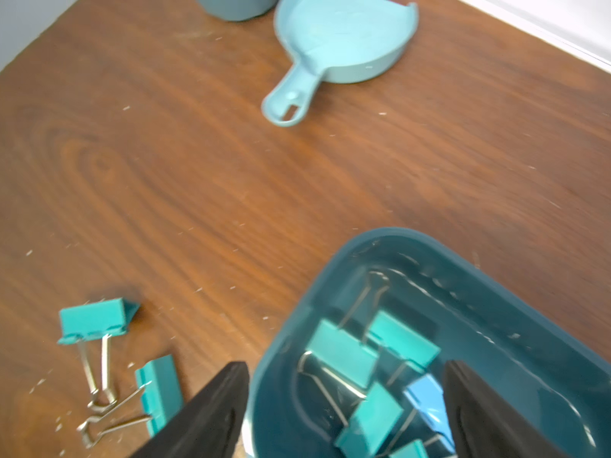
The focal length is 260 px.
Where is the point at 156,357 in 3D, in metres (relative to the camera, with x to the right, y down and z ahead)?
(-0.126, 0.102, 0.232)

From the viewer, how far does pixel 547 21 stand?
9.84 inches

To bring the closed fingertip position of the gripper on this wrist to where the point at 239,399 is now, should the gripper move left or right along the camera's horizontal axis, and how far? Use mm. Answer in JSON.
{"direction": "left", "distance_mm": 36}

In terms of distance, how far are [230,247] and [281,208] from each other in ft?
0.20

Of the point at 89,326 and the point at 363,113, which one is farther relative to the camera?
the point at 363,113

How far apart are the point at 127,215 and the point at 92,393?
14.7 centimetres

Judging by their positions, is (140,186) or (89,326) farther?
(140,186)

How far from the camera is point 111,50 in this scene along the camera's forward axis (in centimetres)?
33.8

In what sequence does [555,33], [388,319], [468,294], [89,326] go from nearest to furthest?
[468,294] < [388,319] < [89,326] < [555,33]

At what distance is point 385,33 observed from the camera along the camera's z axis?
0.29 metres

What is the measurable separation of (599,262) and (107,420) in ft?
1.44

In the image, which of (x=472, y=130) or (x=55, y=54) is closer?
(x=472, y=130)

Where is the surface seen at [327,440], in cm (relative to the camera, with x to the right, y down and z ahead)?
(1.7, 15.0, 19.5)

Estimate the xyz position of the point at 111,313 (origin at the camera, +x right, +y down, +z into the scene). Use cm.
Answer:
(-16.2, 6.6, 23.1)

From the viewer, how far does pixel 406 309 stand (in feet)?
0.71

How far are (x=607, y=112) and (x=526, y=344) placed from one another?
263 mm

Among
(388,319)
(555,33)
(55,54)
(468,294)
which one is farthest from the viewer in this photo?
(55,54)

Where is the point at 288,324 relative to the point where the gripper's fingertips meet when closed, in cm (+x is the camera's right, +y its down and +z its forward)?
(-2.4, 0.5, 7.1)

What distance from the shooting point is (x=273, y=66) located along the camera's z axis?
303 millimetres

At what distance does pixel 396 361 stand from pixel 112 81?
417mm

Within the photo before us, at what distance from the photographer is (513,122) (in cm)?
25.5

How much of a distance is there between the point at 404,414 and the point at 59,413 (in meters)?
0.28

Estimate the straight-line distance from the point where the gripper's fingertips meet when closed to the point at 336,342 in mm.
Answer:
114

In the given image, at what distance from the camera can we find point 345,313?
0.722ft

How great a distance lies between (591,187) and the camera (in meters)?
0.23

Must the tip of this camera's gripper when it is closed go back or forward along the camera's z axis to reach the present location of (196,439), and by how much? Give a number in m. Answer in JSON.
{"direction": "back", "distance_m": 0.029}

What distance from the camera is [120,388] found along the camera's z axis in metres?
0.23
